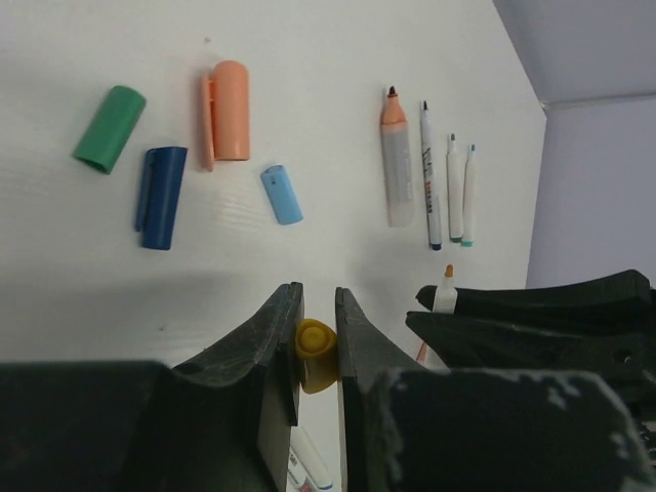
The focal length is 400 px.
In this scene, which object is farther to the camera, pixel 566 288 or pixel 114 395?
pixel 566 288

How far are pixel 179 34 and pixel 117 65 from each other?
32mm

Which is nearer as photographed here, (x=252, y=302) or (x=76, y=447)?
(x=76, y=447)

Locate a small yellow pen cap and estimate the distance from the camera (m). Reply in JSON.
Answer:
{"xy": [316, 354], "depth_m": 0.108}

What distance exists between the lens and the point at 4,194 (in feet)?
0.401

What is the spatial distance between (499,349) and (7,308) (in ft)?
0.715

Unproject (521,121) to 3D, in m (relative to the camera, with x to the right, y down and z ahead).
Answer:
(0.288, -0.196, 0.608)

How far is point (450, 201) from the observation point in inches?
16.06

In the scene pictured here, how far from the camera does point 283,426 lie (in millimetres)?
92

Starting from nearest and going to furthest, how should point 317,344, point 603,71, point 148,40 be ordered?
point 317,344 → point 148,40 → point 603,71

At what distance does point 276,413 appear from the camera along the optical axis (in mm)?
81

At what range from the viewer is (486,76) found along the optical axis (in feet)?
1.515

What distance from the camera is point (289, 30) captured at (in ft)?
0.689

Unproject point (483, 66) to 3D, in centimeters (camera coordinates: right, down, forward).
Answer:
(17.0, -20.7, 44.9)

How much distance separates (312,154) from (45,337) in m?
0.157

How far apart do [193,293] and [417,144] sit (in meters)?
0.237

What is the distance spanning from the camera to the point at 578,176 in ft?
2.521

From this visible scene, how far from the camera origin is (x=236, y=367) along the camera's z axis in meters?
0.074
